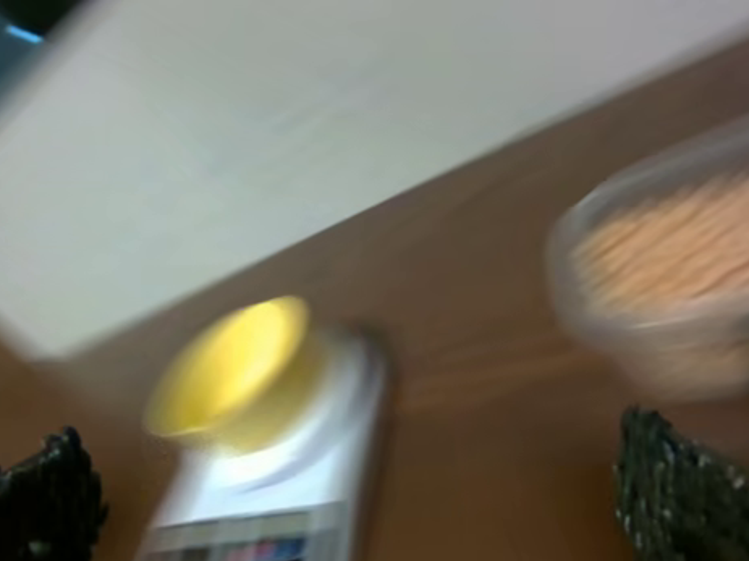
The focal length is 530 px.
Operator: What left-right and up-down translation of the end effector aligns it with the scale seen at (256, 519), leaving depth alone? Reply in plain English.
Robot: In the plane normal to the approach direction, the tool must move to align with the scale by 0.052 m to the left and 0.179 m down.
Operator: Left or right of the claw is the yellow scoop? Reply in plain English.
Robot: To line up with the yellow scoop, the gripper must shift left.
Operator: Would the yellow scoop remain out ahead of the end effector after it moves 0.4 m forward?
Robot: no
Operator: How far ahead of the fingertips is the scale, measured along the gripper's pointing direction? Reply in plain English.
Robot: The along-axis distance from the fingertips to the scale works out to 0.150 m.
